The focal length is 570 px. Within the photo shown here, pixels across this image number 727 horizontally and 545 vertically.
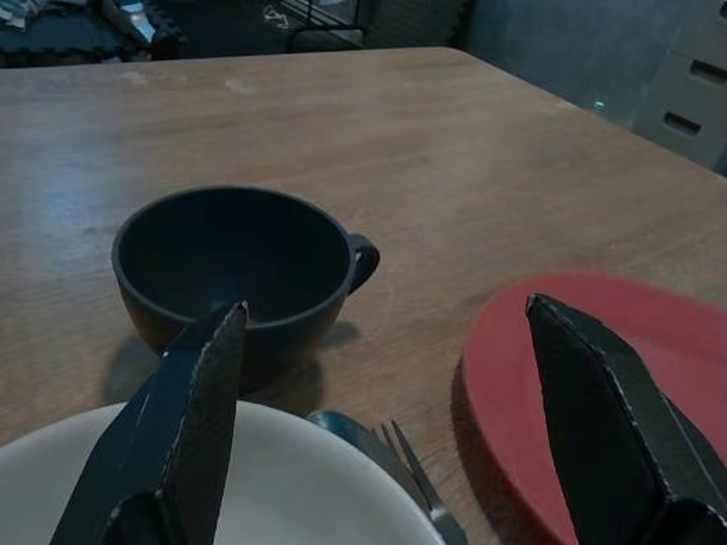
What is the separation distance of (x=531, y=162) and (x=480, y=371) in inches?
11.89

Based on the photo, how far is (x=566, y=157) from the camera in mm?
546

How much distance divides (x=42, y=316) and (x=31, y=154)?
17.8 cm

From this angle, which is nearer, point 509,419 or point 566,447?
point 566,447

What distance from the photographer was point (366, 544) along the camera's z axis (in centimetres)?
17.5

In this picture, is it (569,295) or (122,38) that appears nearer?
(569,295)

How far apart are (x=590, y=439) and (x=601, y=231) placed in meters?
0.385

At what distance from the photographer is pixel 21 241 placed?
315 millimetres

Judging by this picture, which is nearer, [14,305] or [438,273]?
[14,305]

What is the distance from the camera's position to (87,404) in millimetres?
238

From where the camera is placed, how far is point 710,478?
69mm

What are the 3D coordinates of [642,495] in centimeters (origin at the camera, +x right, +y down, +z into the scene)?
(3.3, 2.6, 7.1)

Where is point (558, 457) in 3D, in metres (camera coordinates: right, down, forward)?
(0.031, 0.029, 0.095)

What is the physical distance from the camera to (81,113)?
0.456 meters

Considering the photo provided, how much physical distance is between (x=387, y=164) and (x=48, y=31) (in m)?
1.281

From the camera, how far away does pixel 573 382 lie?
91 millimetres

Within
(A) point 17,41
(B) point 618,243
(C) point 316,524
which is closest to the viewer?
(C) point 316,524

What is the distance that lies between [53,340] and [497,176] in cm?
35.4

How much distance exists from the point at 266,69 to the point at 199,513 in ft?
1.949

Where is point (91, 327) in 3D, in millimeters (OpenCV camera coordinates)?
(-129, 26, 272)

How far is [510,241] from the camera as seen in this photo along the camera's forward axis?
0.402 meters

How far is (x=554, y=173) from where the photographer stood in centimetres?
50.9

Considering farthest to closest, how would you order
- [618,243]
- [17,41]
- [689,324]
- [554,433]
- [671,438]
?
[17,41] > [618,243] > [689,324] > [554,433] > [671,438]
